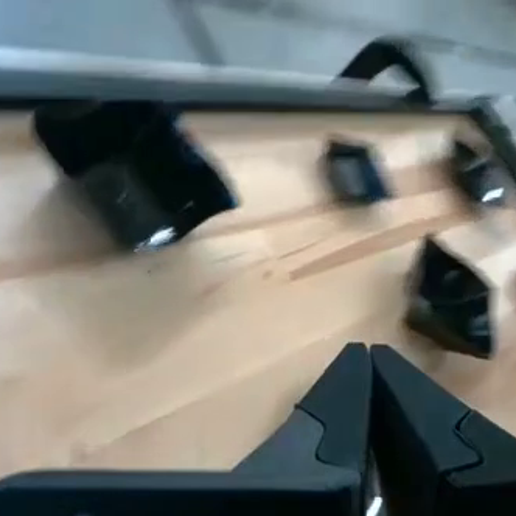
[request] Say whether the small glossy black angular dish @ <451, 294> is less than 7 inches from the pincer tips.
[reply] Nope.
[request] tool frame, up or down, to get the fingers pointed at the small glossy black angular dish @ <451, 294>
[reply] Down.
